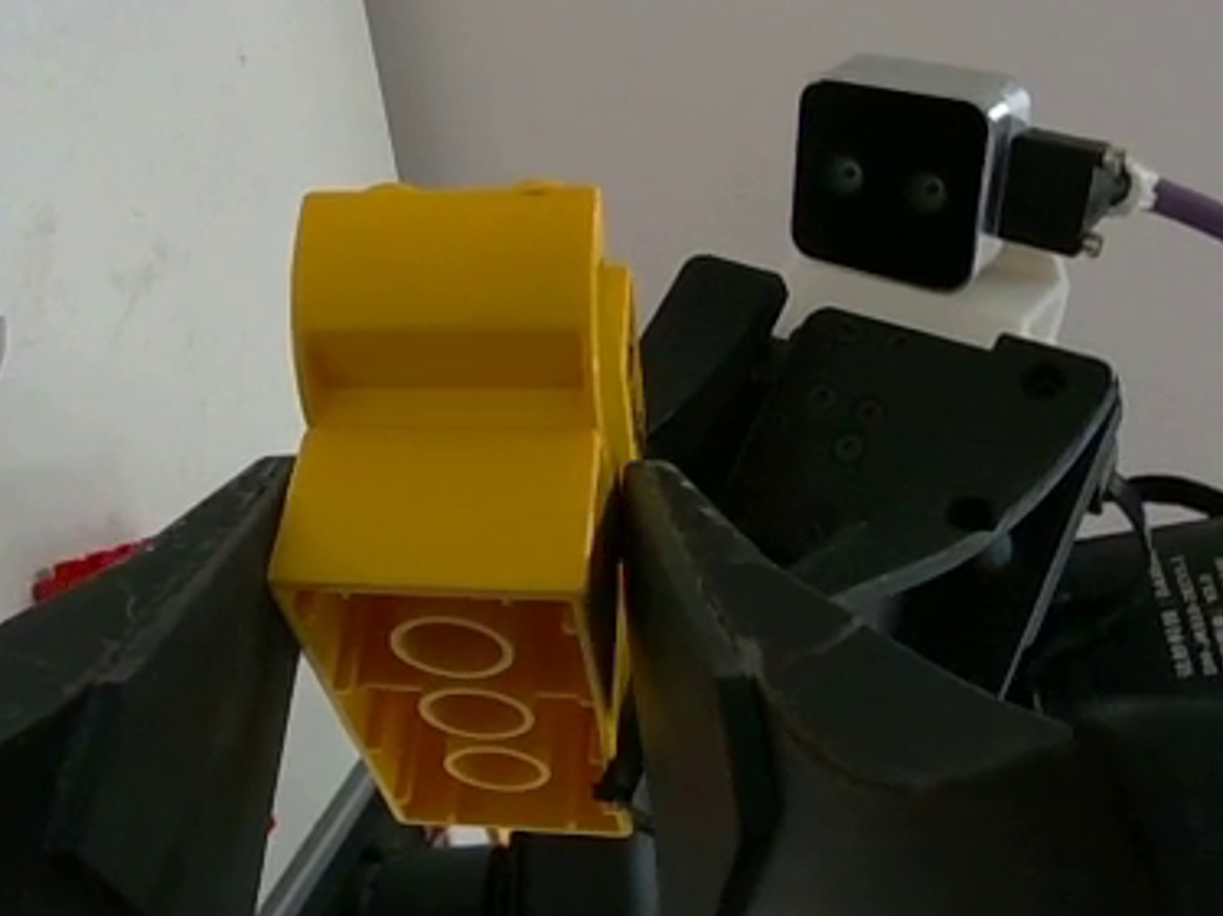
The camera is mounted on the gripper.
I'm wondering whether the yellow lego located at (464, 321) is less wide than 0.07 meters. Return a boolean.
True
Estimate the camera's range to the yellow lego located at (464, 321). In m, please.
0.12 meters.
